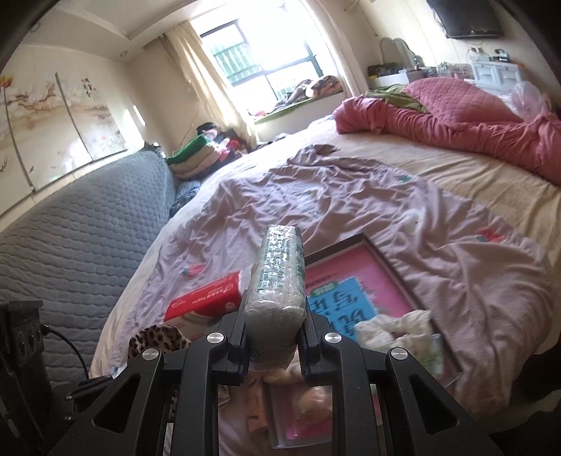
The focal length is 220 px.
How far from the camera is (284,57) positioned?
8.654ft

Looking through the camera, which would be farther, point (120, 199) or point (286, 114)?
point (286, 114)

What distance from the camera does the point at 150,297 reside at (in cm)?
58.7

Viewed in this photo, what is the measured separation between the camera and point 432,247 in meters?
0.304

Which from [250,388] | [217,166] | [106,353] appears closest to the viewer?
[250,388]

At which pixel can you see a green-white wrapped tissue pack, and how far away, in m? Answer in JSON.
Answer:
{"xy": [279, 277], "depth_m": 0.097}

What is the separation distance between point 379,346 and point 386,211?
0.334 m

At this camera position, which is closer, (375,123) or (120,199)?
(375,123)

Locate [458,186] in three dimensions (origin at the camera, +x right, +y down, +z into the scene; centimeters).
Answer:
(44.4, -13.1, 37.6)

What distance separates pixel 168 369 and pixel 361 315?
285mm

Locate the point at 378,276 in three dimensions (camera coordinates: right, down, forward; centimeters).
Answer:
(16.7, 6.0, 32.4)

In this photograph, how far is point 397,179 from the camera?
0.512 m

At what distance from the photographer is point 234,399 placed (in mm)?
257

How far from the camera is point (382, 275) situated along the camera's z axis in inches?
12.65

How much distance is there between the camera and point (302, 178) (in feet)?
2.601

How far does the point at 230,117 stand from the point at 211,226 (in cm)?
220.8

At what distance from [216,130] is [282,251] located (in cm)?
257.4

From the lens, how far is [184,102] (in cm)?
226.6
